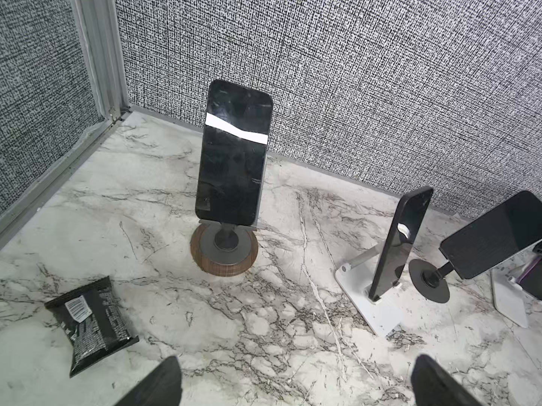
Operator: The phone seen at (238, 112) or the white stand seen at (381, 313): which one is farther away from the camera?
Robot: the white stand
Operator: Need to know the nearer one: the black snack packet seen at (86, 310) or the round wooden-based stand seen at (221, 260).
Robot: the black snack packet
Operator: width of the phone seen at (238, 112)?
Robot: 7.2 cm
